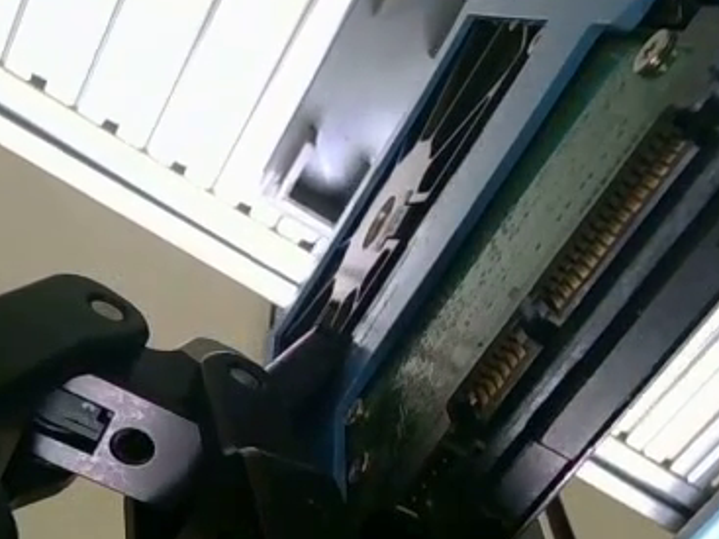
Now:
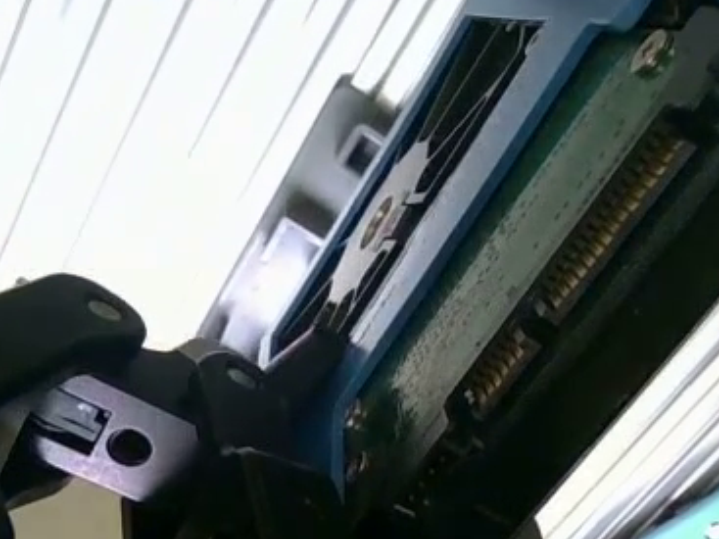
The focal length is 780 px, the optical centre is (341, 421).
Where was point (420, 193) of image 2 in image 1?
moved
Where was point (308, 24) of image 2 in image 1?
out of view
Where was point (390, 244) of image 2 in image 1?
moved
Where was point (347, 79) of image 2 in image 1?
out of view
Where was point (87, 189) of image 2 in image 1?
out of view
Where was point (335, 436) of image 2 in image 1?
moved
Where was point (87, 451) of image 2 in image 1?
moved
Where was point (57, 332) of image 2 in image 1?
on the gripper
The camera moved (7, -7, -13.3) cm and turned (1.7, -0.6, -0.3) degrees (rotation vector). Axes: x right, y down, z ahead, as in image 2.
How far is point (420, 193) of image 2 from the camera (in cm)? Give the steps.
Same point in image 1: it moved, so can't triangulate
Depth by eye ≈ 15.3 cm
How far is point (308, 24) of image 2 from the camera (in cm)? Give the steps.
Same point in image 1: out of view, so can't triangulate
Depth by eye ≈ 45.4 cm
